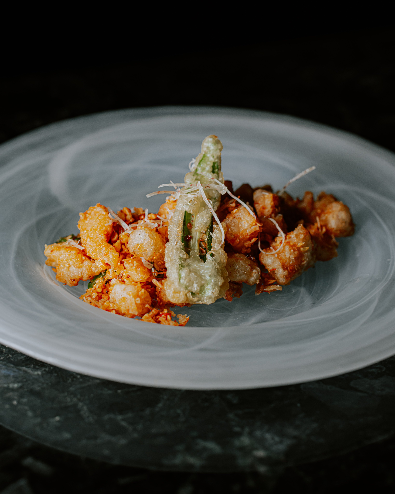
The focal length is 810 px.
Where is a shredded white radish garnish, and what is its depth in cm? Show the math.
Position in the image: (212, 213)
Endpoints: (198, 181), (224, 241)
Size in pixels = √((224 − 198)² + (241 − 181)²) = 65 px
Physical size ≈ 3.4 cm
Depth = focal length × physical size ÷ size in pixels = 810 × 3.4 ÷ 65 = 42.4 cm
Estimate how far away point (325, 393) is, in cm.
39.3
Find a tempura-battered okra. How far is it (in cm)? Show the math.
Position in the image: (197, 234)
Endpoints: (191, 303), (207, 137)
Size in pixels = √((207 − 191)² + (303 − 137)²) = 167 px
Physical size ≈ 8.8 cm
Depth = focal length × physical size ÷ size in pixels = 810 × 8.8 ÷ 167 = 42.7 cm
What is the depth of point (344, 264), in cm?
47.3
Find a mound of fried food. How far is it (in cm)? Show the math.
Position in the image: (247, 250)
Endpoints: (54, 269), (353, 225)
Size in pixels = √((353 − 54)² + (269 − 225)²) = 302 px
Physical size ≈ 16.5 cm
Depth = focal length × physical size ÷ size in pixels = 810 × 16.5 ÷ 302 = 44.3 cm
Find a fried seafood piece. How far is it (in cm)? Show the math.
Position in the image: (97, 234)
Endpoints: (90, 207), (111, 267)
Size in pixels = √((111 − 90)² + (267 − 207)²) = 64 px
Physical size ≈ 3.4 cm
Depth = focal length × physical size ÷ size in pixels = 810 × 3.4 ÷ 64 = 43.0 cm
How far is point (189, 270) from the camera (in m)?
0.418
